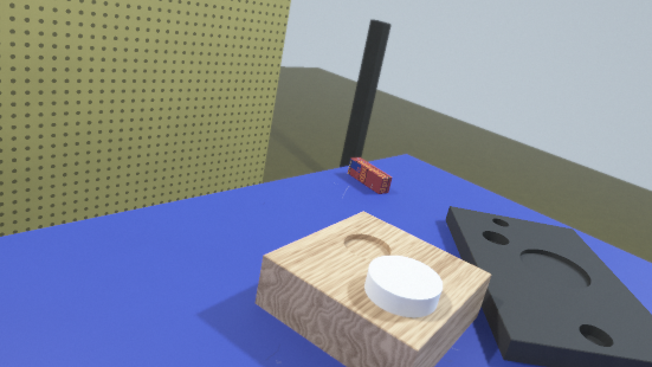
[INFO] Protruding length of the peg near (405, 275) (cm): 1.1
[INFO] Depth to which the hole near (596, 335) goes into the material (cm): 0.7
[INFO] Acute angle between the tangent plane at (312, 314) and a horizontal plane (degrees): 90
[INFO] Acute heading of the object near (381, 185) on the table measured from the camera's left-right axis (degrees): 55
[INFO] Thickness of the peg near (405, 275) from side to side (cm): 4.1
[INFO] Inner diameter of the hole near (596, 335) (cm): 2.1
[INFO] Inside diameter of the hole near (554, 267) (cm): 5.4
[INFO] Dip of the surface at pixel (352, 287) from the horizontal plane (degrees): 0
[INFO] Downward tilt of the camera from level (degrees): 22
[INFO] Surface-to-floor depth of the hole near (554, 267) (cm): 0.4
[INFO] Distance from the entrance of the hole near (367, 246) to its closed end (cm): 0.4
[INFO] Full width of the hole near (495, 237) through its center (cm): 2.3
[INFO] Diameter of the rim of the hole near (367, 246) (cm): 3.1
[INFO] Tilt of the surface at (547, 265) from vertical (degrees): 90
